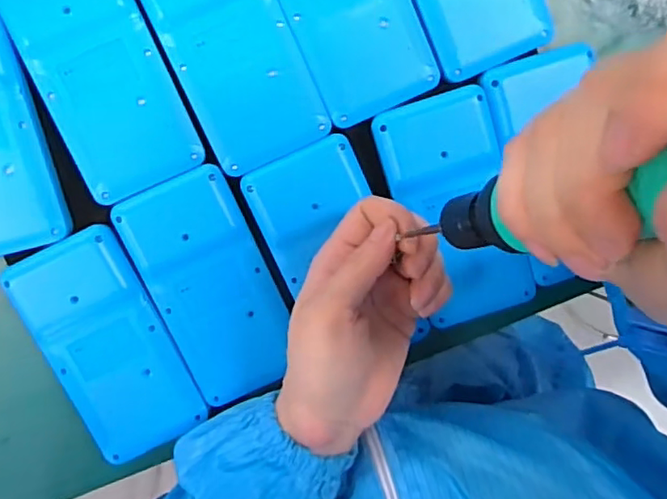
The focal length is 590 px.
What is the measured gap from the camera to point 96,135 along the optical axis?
341mm

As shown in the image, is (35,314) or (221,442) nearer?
(221,442)

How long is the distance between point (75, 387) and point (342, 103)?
0.235m

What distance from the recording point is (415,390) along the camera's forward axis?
453 millimetres

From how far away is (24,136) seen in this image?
34.0 cm

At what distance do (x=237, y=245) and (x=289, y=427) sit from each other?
4.44 inches

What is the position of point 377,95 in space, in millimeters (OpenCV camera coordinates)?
(26, -91, 351)

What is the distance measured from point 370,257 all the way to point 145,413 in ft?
0.599

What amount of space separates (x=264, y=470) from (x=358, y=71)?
8.93 inches

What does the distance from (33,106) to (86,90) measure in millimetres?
33

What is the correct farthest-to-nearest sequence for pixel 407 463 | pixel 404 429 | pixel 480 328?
pixel 480 328
pixel 404 429
pixel 407 463

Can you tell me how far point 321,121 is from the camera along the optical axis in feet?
1.150

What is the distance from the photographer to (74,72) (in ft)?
1.096

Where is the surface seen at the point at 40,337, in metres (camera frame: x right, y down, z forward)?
(-0.175, 0.053, 0.354)

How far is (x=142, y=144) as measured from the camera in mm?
346

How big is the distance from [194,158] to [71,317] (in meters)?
0.119

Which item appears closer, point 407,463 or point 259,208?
point 407,463

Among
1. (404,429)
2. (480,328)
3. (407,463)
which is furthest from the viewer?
(480,328)

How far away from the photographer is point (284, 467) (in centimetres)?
29.9

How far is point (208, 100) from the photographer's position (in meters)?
0.344

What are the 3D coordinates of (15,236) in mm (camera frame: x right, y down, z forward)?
(-185, -8, 347)

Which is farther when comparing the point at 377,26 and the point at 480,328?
the point at 480,328

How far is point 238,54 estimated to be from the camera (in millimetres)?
340
